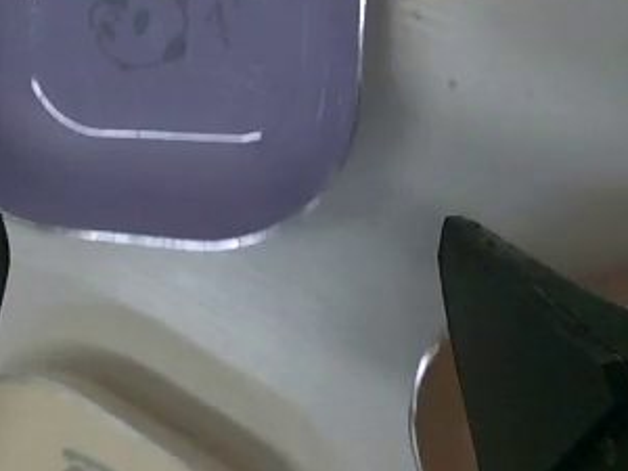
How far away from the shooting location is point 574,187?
0.255m

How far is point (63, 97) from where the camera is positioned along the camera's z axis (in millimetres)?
277

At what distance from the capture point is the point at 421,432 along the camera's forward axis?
25.0cm

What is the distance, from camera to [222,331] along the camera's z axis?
290 millimetres

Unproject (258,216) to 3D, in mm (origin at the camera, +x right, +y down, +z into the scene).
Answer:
(-17, -6, 254)

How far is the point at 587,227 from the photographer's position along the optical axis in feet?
0.846

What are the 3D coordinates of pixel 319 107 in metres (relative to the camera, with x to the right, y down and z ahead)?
(0.002, -0.041, 0.262)

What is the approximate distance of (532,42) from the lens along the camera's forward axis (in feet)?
0.804

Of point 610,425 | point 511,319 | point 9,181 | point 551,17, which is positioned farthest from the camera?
point 9,181

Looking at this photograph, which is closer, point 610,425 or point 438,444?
point 610,425

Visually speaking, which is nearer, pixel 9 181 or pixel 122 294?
pixel 9 181

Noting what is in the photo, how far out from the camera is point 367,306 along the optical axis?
0.278 metres

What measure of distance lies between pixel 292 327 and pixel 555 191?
97 millimetres

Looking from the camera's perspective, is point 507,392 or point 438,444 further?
point 438,444

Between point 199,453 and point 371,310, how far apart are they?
0.280 ft

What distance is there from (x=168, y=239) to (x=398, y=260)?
75 millimetres

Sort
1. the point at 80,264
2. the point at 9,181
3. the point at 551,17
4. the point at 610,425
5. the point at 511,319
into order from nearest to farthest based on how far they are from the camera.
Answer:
the point at 610,425 → the point at 511,319 → the point at 551,17 → the point at 9,181 → the point at 80,264

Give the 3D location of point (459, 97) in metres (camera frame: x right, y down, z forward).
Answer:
(0.044, -0.043, 0.253)

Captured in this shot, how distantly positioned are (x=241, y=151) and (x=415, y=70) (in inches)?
2.46

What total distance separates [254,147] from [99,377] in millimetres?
107

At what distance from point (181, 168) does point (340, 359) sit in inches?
3.29

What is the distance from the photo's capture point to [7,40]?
0.274 meters

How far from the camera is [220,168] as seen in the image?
0.898 ft
